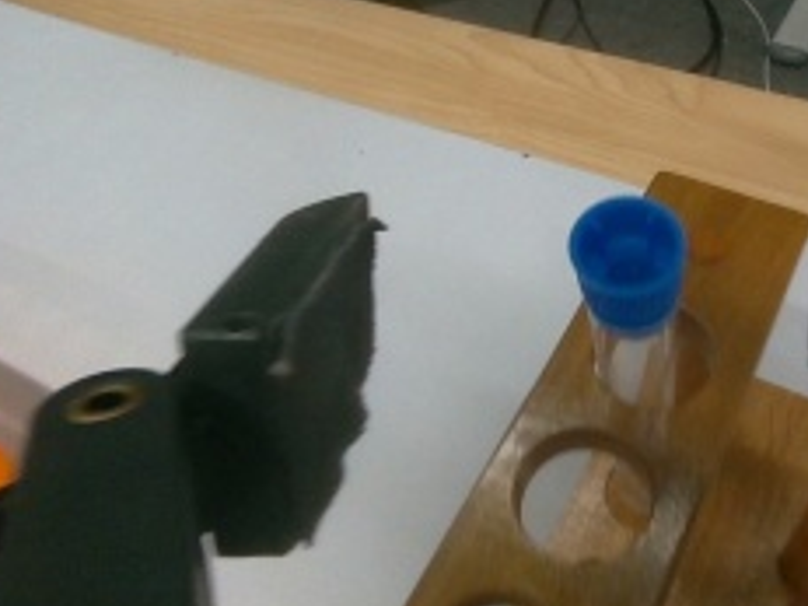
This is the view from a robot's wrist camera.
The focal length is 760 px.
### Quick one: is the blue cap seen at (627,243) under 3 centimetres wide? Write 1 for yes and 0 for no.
1

